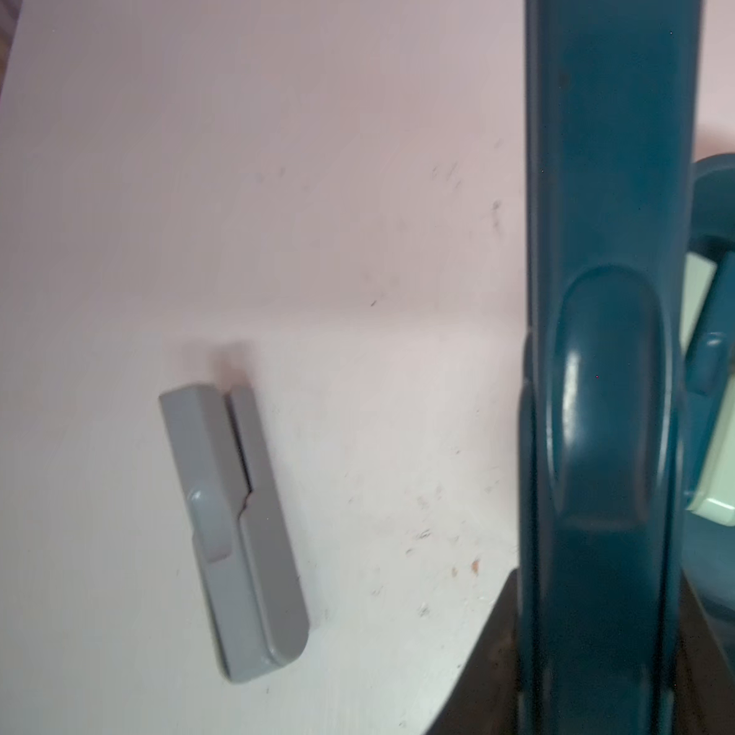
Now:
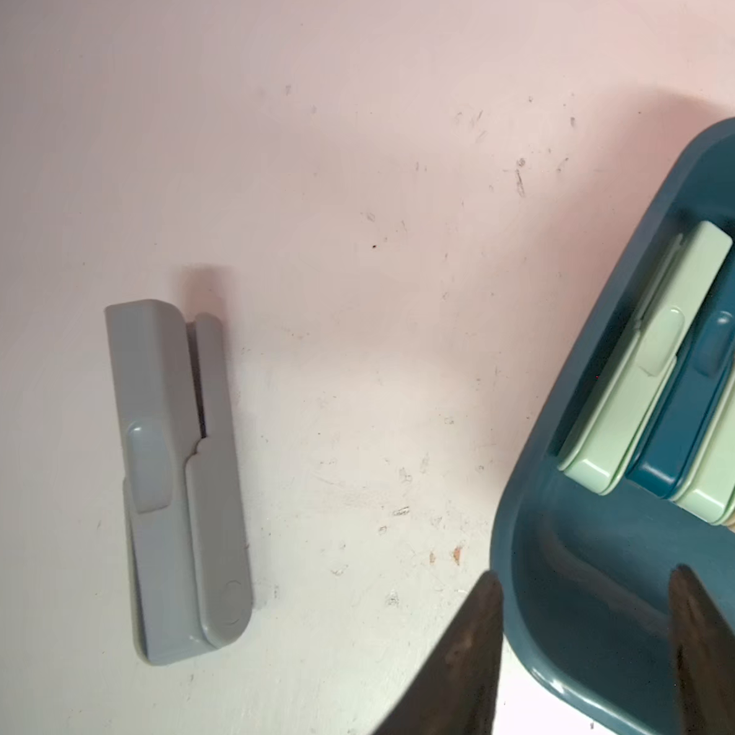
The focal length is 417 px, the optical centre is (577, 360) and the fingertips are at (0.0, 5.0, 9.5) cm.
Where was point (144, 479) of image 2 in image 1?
[208, 534]
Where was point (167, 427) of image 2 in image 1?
[220, 489]
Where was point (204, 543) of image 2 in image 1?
[263, 581]
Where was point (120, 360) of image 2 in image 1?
[175, 439]
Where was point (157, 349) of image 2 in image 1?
[203, 424]
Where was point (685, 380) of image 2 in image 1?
[686, 403]
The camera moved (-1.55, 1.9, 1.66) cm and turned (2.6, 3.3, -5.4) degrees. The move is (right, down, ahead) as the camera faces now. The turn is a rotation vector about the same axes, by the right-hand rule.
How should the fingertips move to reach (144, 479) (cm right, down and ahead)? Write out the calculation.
In image 1: (208, 534)
Lens distortion: small, but non-square pixels can throw off triangulation
Depth by eye ≈ 16.7 cm
Right of the camera ≈ -17.4 cm
Down from the camera ≈ 4.5 cm
From the fingertips = (right, down, depth) − fingertips = (-17.4, 4.5, 16.7) − (0.0, 5.0, 9.5) = (-17.4, -0.5, 7.2) cm
Would closing now pinch that exact spot? no
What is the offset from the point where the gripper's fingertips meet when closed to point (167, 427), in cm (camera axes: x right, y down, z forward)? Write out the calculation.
In image 1: (220, 489)
Lens distortion: small, but non-square pixels can throw off triangulation
Depth by eye ≈ 17.1 cm
Right of the camera ≈ -16.9 cm
Down from the camera ≈ 2.6 cm
From the fingertips = (right, down, depth) − fingertips = (-16.9, 2.6, 17.1) − (0.0, 5.0, 9.5) = (-16.9, -2.4, 7.6) cm
Would closing now pinch that exact spot? no
